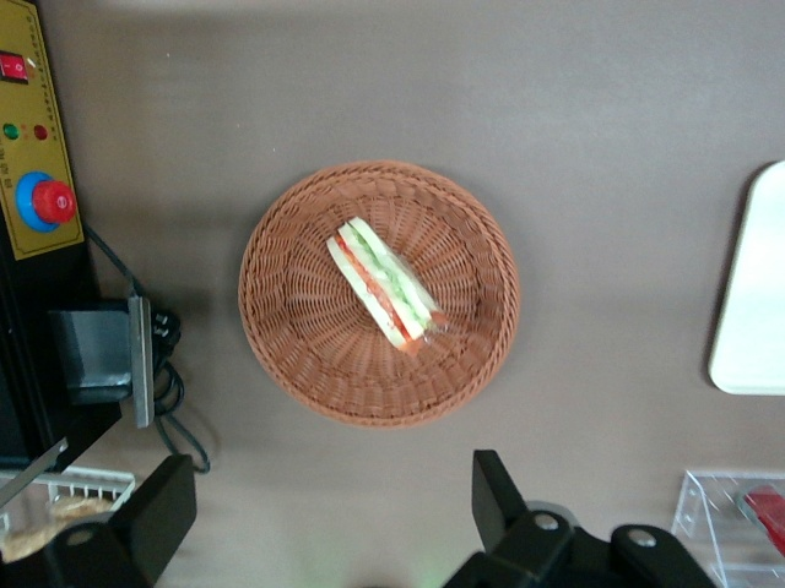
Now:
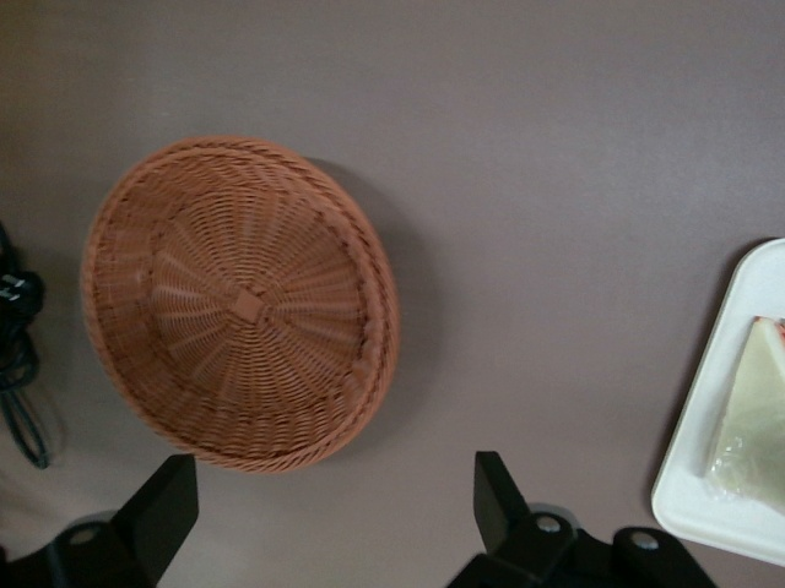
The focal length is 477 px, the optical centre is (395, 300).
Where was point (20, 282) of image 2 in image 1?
[165, 319]
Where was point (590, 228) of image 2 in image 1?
[640, 179]
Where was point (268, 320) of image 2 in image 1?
hidden
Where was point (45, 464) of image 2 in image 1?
[208, 469]
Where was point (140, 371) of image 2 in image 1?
[295, 369]
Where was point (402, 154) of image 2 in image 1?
[487, 149]
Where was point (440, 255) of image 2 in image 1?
[527, 222]
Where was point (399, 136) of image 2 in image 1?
[482, 135]
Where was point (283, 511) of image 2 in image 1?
[423, 455]
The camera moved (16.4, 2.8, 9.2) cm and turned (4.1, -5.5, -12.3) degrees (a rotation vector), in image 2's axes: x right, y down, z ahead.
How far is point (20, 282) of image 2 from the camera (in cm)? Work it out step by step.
In image 1: (165, 319)
Lens distortion: small
Without the rotation = (165, 319) rotated by (-4.1, 5.5, 12.3) degrees = (216, 309)
Disparity in x = 216 - 20 = 196 px
Pixels from centre = 216 - 395 = -179 px
Depth = (focal length × move right - pixels from centre × move ahead) / disparity = (477 × 16.4 - (-179) × 9.2) / 196 = (7822.8 - (-1646.8)) / 196 = 9469.6 / 196 = 48.3 cm
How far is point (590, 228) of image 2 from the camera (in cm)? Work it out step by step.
In image 1: (640, 179)
Lens distortion: small
Without the rotation = (640, 179) rotated by (-4.1, 5.5, 12.3) degrees = (715, 271)
Disparity in x = 715 - 590 = 125 px
Pixels from centre = 715 - 395 = 320 px
Depth = (focal length × move right - pixels from centre × move ahead) / disparity = (477 × 16.4 - 320 × 9.2) / 125 = (7822.8 - 2944) / 125 = 4878.8 / 125 = 39.0 cm
